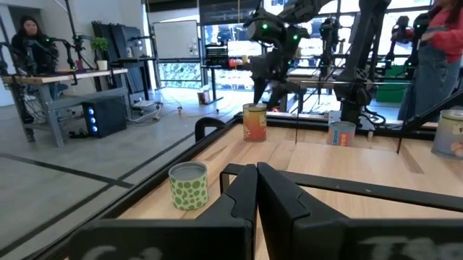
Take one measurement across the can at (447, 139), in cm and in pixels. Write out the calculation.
Physical size ≈ 10.9 cm
Edge pixels: (447, 110), (447, 157)
Size in the image = 157 − 110 = 47 px
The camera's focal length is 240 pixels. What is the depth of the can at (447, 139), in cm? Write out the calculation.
Distance from the camera = focal length × physical size ÷ size in the image = 240 × 10.9 ÷ 47 = 55.7 cm
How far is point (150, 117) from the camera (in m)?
3.628
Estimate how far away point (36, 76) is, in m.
2.474
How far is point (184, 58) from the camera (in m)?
4.824
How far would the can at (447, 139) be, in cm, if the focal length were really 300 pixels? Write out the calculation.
Distance from the camera = focal length × physical size ÷ size in the image = 300 × 10.9 ÷ 47 = 69.6 cm
